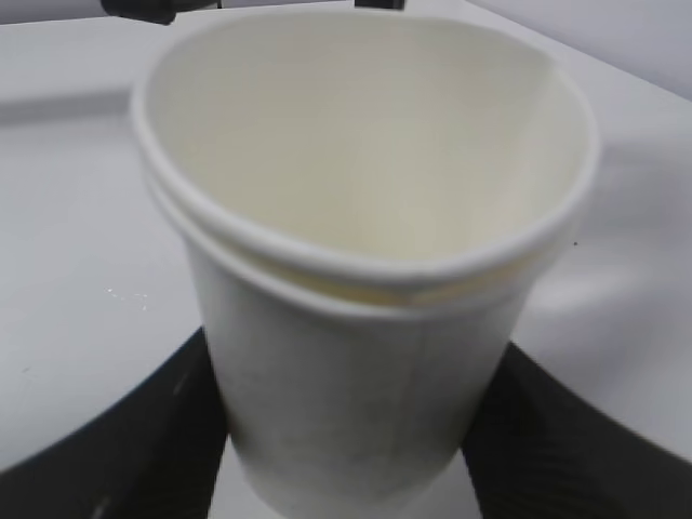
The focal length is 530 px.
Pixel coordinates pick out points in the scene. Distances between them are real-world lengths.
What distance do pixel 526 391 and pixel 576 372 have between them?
0.13 meters

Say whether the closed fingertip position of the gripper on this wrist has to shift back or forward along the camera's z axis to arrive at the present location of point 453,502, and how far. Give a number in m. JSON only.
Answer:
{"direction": "forward", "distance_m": 0.040}

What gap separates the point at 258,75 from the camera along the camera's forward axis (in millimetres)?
96

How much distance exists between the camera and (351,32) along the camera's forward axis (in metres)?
0.10

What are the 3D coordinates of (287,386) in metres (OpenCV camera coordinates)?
(-0.009, 0.021, 0.077)

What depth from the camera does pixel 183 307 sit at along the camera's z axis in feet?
0.76

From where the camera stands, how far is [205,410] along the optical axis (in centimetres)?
9.4

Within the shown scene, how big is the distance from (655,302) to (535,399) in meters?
0.18

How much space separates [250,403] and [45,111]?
412 millimetres

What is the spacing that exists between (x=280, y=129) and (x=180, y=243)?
184 millimetres

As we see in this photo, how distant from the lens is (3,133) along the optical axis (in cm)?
38.3

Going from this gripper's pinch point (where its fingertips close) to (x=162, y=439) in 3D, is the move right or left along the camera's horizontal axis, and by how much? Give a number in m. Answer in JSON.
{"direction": "left", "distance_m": 0.024}

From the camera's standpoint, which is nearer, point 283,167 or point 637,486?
point 637,486

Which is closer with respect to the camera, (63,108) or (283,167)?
(283,167)

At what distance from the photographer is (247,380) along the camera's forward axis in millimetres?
82

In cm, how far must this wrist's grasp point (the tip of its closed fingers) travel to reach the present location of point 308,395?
4.5

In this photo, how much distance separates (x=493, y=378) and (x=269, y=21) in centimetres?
7.4

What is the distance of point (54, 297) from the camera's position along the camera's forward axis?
238mm

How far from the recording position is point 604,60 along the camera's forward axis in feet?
1.70

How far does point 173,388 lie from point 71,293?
182 millimetres

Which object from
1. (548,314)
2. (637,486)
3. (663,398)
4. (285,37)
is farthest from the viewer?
(548,314)

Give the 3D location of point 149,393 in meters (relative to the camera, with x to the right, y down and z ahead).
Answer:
(-0.032, 0.025, 0.086)

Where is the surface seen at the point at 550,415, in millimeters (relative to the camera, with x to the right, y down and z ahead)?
(30, 26, 79)

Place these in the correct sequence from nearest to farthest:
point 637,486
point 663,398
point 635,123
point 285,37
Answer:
point 637,486 < point 285,37 < point 663,398 < point 635,123

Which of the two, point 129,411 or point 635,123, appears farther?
point 635,123

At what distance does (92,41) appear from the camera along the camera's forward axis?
1.893 feet

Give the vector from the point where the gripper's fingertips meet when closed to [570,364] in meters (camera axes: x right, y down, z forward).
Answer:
(0.086, 0.023, 0.083)
